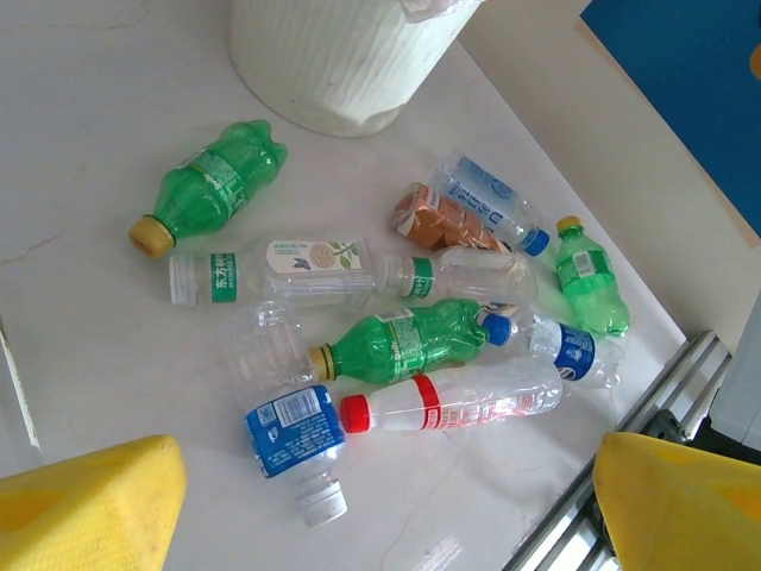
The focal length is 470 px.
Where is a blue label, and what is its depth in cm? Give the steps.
Position in the image: (294, 427)
Opposite edges: (254, 448), (333, 409)
Size in pixels = sqrt((333 - 254)**2 + (448 - 409)**2) = 88 px
Real size ~ 5.9 cm
Depth = focal length * real size / size in pixels = 470 * 5.9 / 88 = 31.5 cm
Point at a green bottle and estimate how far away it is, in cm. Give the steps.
Position in the image: (202, 193)
Opposite edges: (185, 162), (228, 219)
Size in pixels = sqrt((228 - 185)**2 + (219 - 162)**2) = 71 px
Real size ~ 5.5 cm
Depth = focal length * real size / size in pixels = 470 * 5.5 / 71 = 36.4 cm
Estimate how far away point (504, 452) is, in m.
0.448
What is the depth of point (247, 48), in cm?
47.7
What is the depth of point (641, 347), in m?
0.607
